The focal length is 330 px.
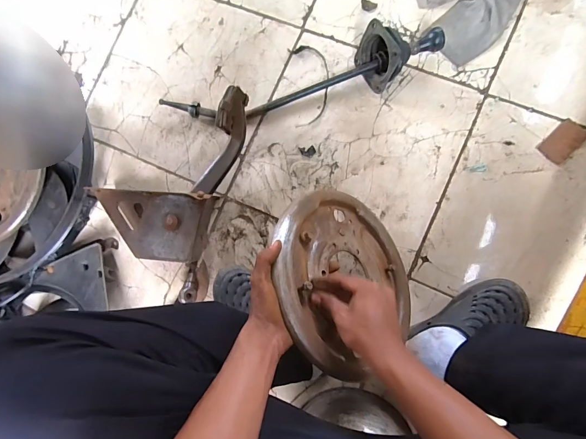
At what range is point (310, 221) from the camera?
20.87 inches

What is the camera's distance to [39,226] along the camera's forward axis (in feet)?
1.993

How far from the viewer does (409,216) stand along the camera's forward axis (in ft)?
2.156

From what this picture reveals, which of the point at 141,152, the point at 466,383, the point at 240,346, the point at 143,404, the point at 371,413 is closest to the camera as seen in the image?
the point at 143,404

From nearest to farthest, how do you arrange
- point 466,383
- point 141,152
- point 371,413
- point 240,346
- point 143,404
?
point 143,404, point 240,346, point 466,383, point 371,413, point 141,152

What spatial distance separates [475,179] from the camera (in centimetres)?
65.3

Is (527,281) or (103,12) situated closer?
(527,281)

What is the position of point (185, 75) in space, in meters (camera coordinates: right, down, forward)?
(-0.233, -0.312, 0.726)

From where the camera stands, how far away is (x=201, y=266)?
26.90 inches

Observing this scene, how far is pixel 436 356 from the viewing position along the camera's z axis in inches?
20.16

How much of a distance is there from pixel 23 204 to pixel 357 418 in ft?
2.279

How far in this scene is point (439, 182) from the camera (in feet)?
2.166

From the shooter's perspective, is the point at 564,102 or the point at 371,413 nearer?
the point at 371,413

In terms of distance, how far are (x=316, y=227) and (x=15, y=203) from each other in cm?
55.7

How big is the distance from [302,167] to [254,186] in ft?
0.343

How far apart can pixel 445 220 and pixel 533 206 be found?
154 mm

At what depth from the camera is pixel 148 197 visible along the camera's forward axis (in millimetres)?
622

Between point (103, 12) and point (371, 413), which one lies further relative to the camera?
point (103, 12)

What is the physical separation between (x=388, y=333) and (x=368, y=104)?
469 millimetres

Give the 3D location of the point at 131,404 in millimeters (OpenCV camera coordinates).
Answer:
(-168, 194, 340)

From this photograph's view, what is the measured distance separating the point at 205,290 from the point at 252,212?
0.188 m

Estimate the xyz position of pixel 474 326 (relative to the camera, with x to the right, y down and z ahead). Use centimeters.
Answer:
(29.2, 17.3, 53.8)

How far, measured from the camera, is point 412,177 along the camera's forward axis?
0.664 m
